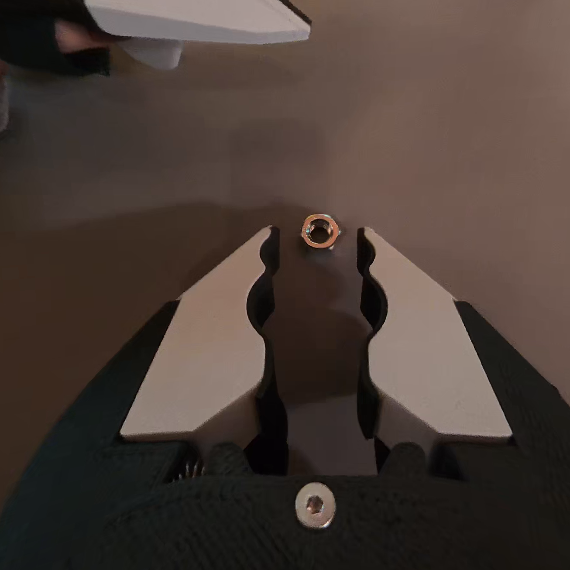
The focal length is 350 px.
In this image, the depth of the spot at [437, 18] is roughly 190 millimetres.
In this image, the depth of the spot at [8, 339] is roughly 161 millimetres.
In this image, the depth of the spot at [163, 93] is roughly 189 millimetres.
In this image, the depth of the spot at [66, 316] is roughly 162 millimetres.
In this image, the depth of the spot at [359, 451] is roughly 138 millimetres.
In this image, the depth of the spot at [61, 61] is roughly 123 millimetres.
